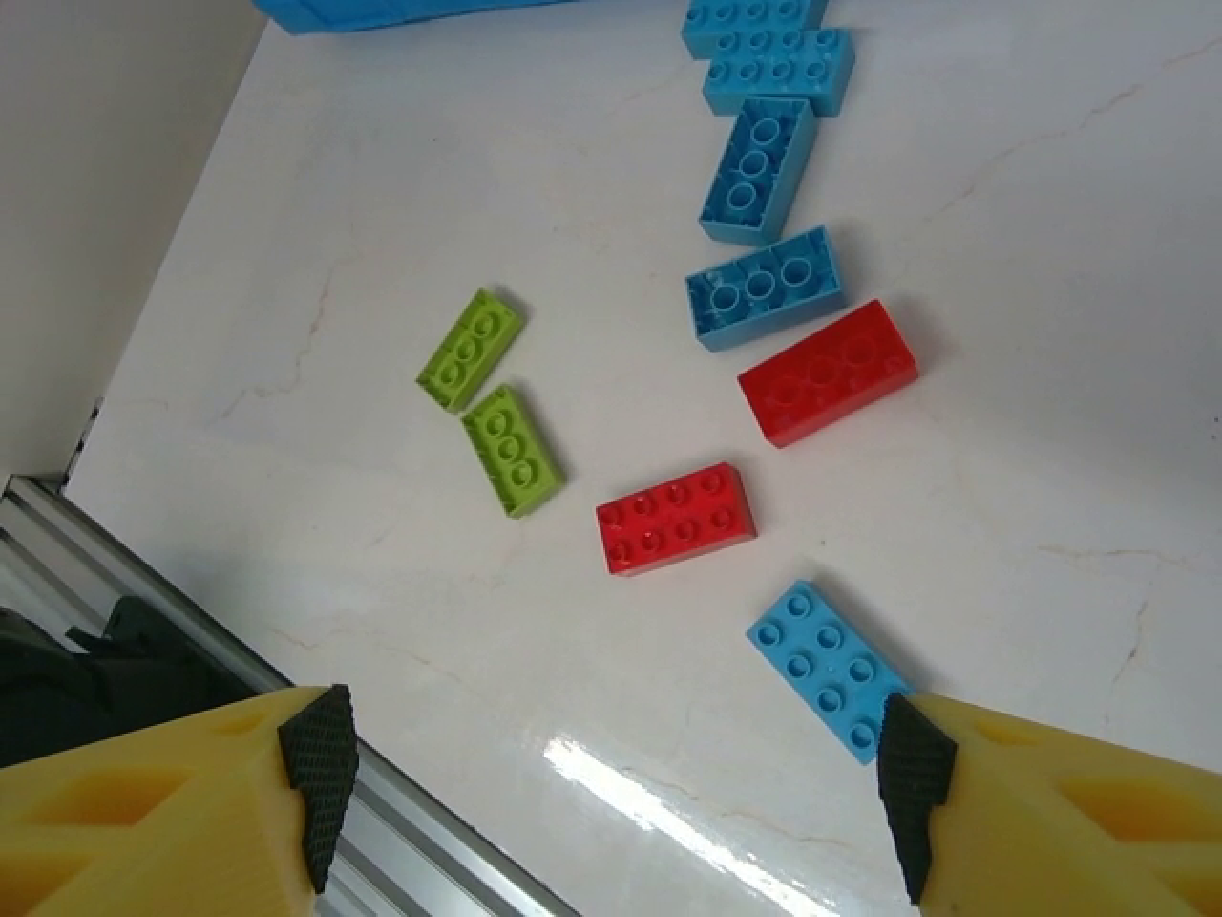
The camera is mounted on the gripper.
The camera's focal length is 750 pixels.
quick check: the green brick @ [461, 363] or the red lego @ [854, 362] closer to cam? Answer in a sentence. Looking at the green brick @ [461, 363] and the red lego @ [854, 362], the camera sits closer to the red lego.
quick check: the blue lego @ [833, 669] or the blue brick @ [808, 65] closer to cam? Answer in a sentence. Looking at the blue lego @ [833, 669] and the blue brick @ [808, 65], the camera sits closer to the blue lego.
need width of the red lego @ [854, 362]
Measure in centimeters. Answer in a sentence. From the image, the width of the red lego @ [854, 362] is estimated at 3.5 centimeters.
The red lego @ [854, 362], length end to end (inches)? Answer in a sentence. Taking its longest dimension, the red lego @ [854, 362] measures about 2.5 inches.
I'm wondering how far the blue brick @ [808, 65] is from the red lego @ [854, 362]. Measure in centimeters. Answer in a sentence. The straight-line distance between the red lego @ [854, 362] and the blue brick @ [808, 65] is 14.2 centimeters.
